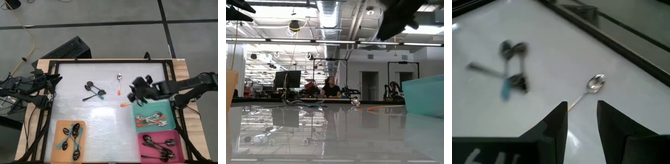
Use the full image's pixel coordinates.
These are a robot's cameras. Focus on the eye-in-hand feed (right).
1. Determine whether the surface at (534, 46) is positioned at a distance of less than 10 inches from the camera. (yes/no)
No.
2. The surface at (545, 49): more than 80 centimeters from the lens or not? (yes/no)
No.
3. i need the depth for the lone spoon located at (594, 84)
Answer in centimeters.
36.9 centimeters.
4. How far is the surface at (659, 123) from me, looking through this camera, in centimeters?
31.4 centimeters.
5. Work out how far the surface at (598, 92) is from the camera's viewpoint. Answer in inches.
14.1 inches.
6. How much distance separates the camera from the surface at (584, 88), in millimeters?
365 millimeters.
